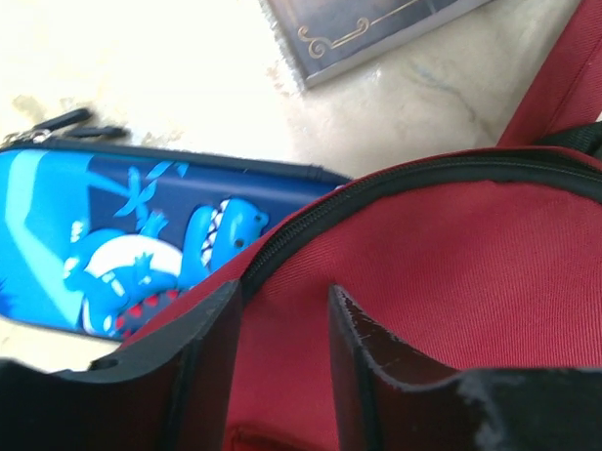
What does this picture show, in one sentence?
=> It shows a robot gripper's dark fingers over a red zippered fabric item, next to a blue case with a cartoon dinosaur on a light surface.
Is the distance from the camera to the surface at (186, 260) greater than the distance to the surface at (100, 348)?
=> Nope.
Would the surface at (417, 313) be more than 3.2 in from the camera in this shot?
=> Yep.
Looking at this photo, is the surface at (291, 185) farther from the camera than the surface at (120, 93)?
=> Nope.
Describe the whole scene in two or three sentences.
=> A red fabric bag or case with a black zipper fills much of the view, with two dark gripper fingers in front of it. Partly behind it is a blue zip case decorated with a raised cartoon dinosaur, lying on a pale, mottled surface. A dark grey item with a decorative line design is partly visible at the top edge.
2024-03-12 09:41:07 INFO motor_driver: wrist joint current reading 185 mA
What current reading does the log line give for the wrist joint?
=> 185 mA
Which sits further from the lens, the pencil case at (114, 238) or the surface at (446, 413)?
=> pencil case at (114, 238)
